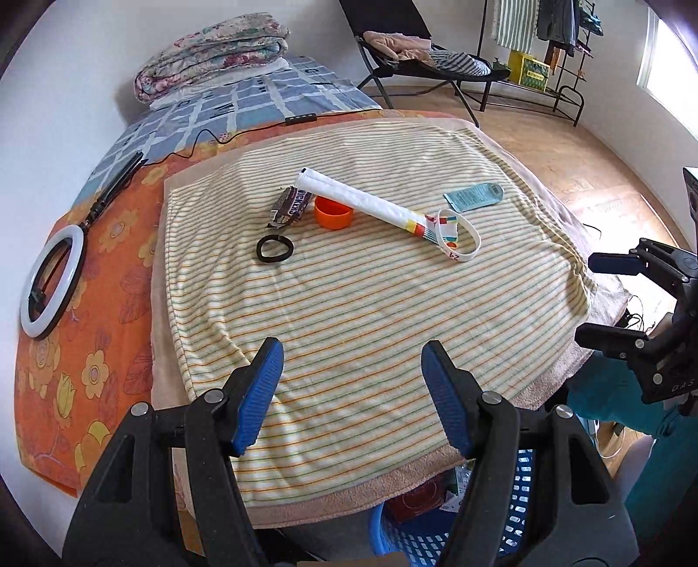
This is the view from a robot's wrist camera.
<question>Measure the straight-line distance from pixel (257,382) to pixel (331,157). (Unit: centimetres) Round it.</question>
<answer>37 centimetres</answer>
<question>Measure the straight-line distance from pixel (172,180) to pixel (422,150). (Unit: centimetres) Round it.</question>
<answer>43 centimetres</answer>
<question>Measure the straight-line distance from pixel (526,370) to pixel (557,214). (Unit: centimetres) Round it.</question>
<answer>31 centimetres</answer>
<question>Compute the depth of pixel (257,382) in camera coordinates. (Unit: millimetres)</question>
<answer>86 millimetres</answer>
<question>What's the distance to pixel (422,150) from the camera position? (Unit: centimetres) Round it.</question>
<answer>41 centimetres</answer>
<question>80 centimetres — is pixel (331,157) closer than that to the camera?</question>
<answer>Yes</answer>
